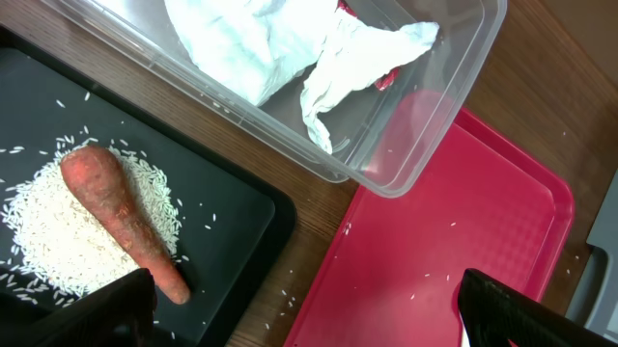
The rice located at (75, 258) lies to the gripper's left.
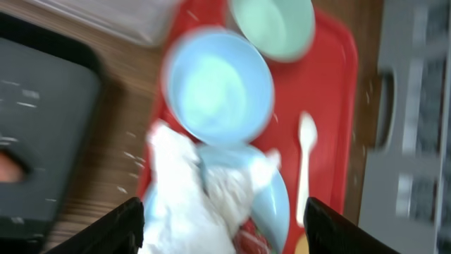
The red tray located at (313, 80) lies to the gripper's right.
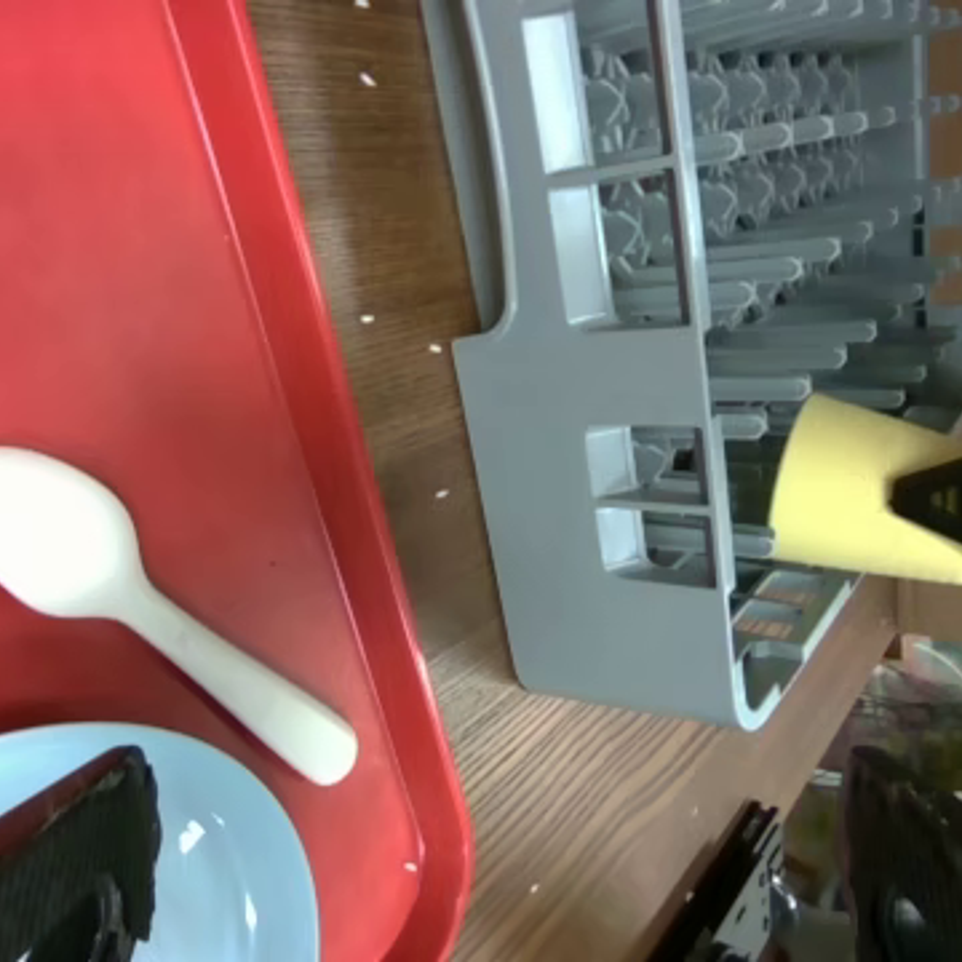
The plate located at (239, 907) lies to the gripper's left.
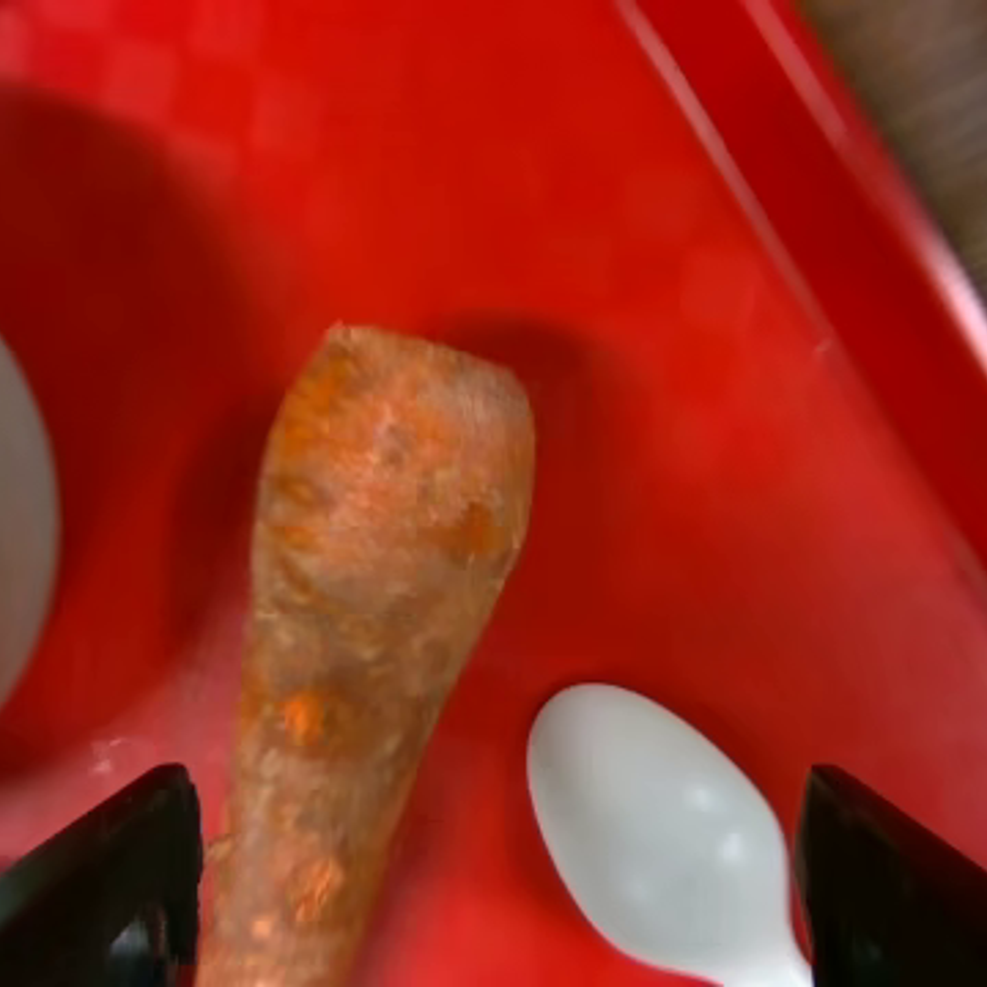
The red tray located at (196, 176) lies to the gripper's left.
